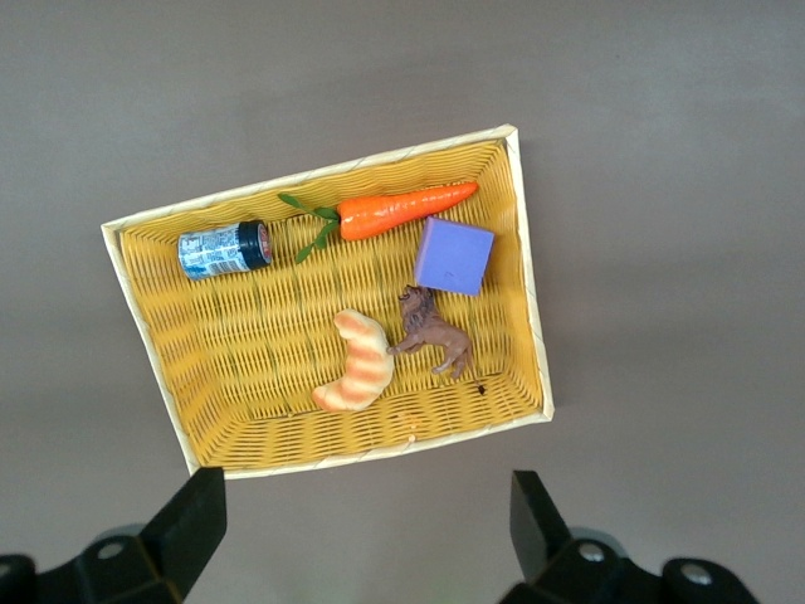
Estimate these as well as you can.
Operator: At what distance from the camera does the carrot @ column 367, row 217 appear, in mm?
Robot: I'd say 473 mm.
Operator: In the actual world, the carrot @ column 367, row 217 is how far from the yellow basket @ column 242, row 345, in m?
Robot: Around 0.206 m.
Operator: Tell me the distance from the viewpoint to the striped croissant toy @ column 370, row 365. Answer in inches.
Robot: Depth: 20.1 in.
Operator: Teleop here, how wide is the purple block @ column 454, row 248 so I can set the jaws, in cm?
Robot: Approximately 6.5 cm.
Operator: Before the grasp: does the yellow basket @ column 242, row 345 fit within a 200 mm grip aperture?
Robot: no
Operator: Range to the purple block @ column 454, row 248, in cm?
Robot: Around 45.5 cm.
